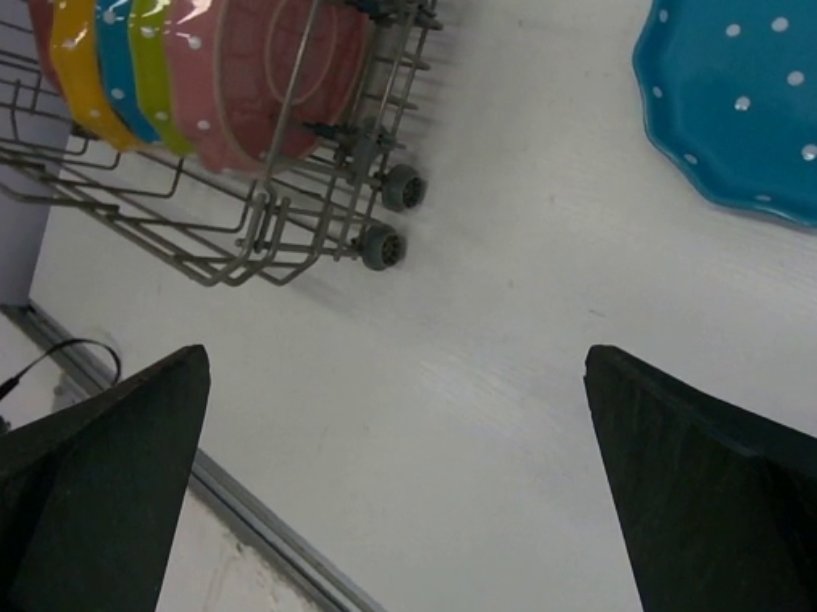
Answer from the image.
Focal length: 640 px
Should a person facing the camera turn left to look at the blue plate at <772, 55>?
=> yes
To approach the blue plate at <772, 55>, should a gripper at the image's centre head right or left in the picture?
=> right
